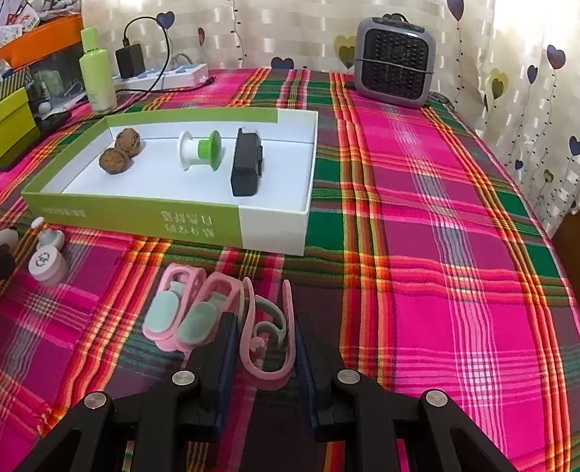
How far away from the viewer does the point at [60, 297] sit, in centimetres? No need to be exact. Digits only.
14
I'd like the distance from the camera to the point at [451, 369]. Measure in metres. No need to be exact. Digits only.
0.13
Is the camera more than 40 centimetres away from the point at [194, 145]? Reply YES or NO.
NO
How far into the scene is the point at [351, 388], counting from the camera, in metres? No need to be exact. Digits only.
0.07
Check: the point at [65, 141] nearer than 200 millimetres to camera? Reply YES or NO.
NO
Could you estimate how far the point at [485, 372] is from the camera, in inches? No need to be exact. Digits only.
5
